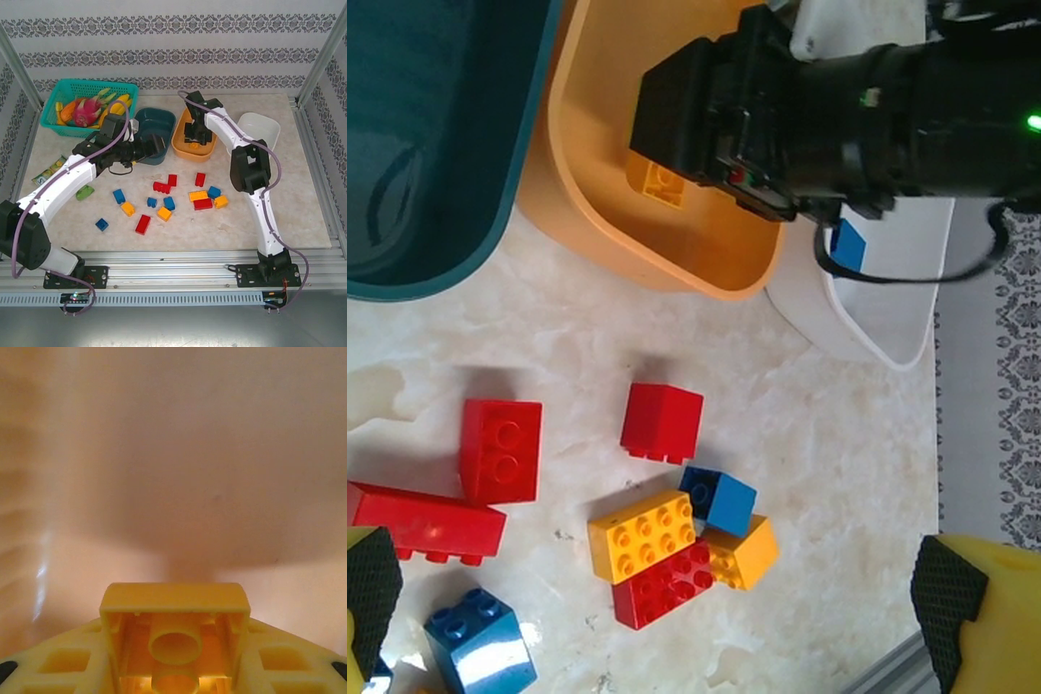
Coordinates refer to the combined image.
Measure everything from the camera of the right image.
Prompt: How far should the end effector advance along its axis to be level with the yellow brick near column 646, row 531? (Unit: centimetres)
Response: 17.7cm

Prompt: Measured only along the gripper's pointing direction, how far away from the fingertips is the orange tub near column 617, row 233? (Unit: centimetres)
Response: 18.5cm

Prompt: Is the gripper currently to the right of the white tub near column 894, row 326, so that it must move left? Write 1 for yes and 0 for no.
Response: 0

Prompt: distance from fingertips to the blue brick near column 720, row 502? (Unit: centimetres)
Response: 26.5cm

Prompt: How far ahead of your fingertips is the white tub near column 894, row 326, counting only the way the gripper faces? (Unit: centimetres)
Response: 37.5cm

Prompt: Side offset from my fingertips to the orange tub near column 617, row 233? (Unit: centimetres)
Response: 1.7cm left

